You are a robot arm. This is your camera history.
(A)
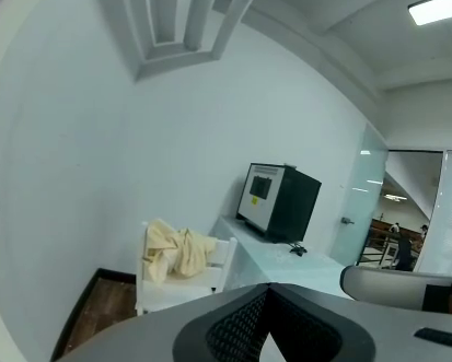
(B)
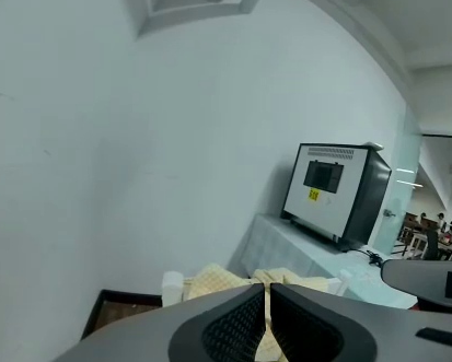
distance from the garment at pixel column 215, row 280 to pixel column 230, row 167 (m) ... 0.80
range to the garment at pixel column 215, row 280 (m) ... 0.19
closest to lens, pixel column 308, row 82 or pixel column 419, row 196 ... pixel column 308, row 82
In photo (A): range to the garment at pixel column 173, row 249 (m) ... 0.51
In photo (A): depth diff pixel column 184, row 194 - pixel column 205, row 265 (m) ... 0.76
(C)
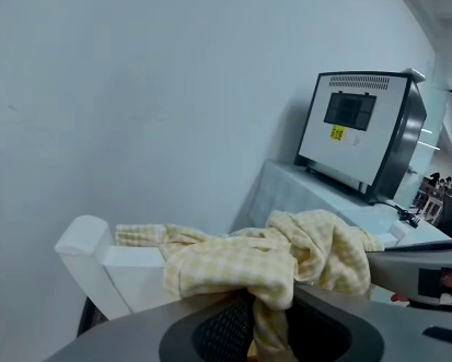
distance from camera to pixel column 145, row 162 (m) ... 0.81
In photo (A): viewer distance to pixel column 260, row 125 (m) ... 1.42
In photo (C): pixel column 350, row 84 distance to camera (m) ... 0.49
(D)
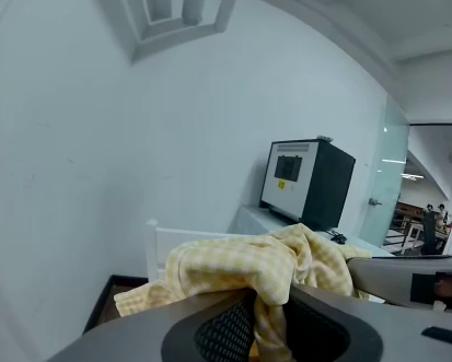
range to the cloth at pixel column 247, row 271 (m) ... 0.08
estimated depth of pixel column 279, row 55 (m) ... 1.16
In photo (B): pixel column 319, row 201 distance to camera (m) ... 0.69
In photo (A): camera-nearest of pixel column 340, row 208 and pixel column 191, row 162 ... pixel column 191, row 162
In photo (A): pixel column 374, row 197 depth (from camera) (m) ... 1.87
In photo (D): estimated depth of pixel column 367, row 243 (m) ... 0.66
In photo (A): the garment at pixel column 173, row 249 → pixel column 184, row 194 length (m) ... 0.85
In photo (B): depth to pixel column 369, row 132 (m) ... 1.14
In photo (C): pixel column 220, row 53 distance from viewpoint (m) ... 0.68
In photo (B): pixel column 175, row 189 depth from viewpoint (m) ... 0.93
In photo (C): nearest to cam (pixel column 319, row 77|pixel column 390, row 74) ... pixel column 390, row 74
